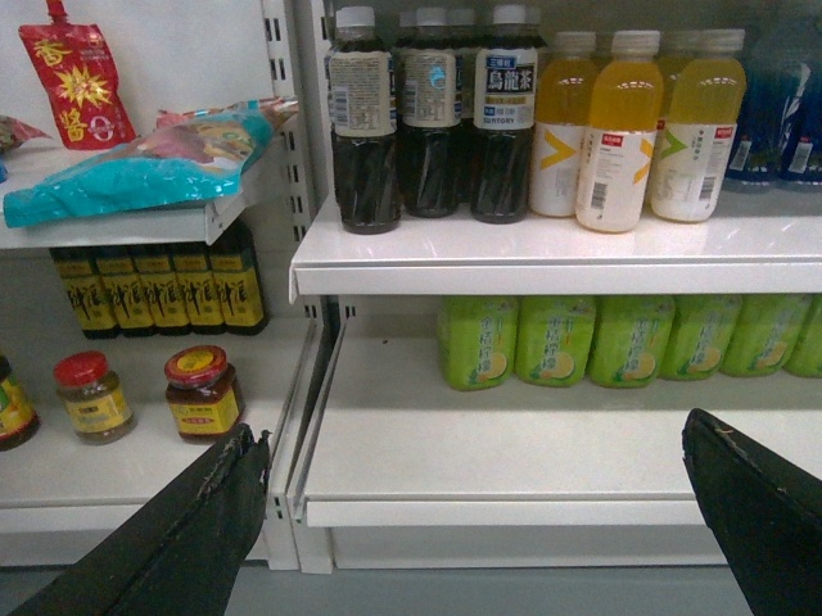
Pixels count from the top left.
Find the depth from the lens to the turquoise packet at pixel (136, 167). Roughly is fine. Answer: The turquoise packet at pixel (136, 167) appears at a camera distance of 43 cm.
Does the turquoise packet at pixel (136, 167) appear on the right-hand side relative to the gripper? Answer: Nope.
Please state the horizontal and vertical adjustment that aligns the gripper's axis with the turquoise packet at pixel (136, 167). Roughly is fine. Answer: Aligning the claw with the turquoise packet at pixel (136, 167) in the tool frame takes 24 cm left and 4 cm down.
